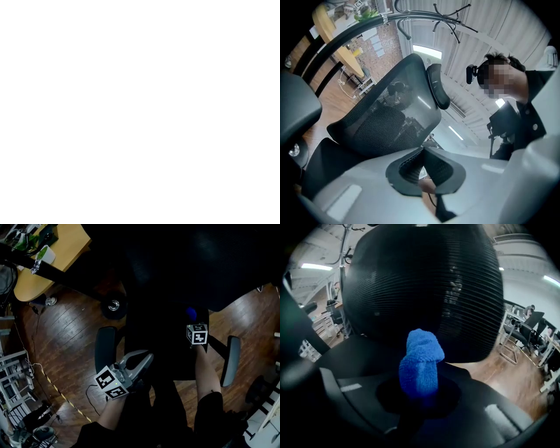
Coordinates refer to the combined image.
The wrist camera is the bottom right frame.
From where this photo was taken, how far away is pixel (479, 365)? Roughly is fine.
27in
